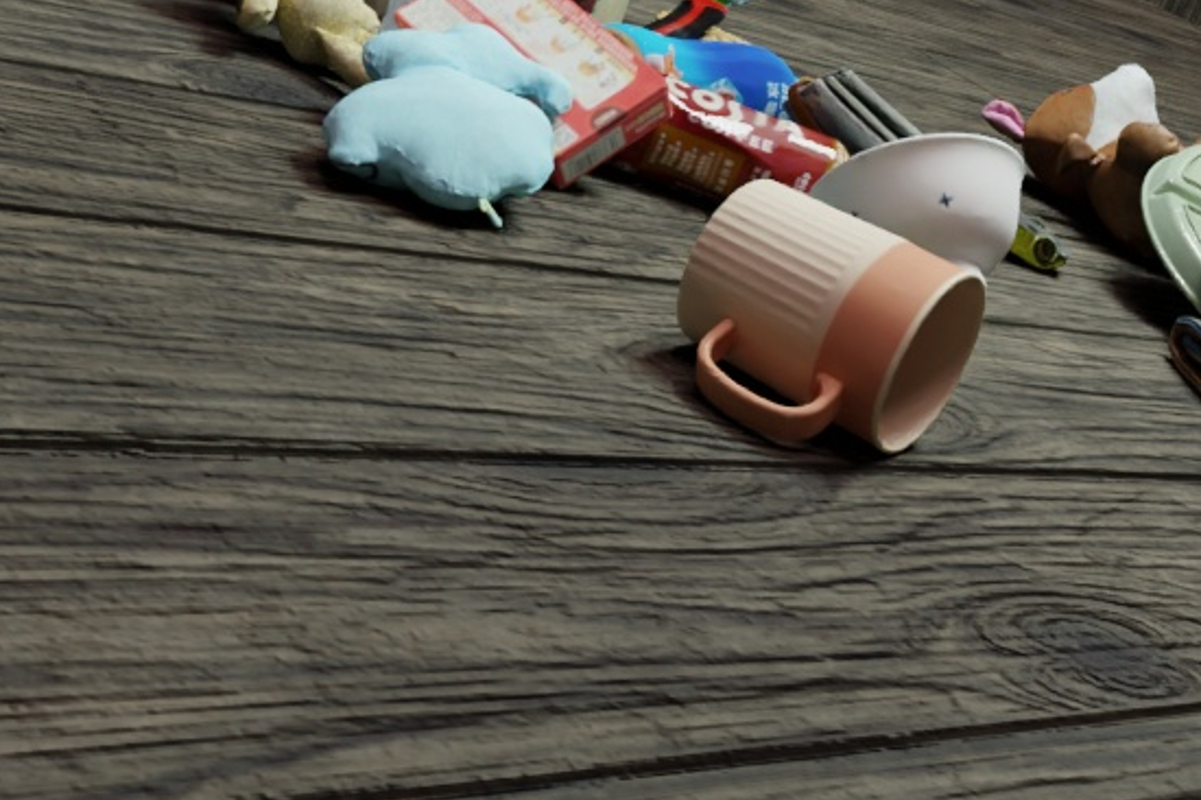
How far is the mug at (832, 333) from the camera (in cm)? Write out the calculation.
Opposite edges: (684, 268), (957, 387)
Real size: about 12.5 cm
Size in pixels = sqrt((957 - 684)^2 + (387 - 268)^2) = 298 px
Focal length: about 2000 px
Distance from the camera = focal length * real size / size in pixels = 2000 * 12.5 / 298 = 83.9 cm
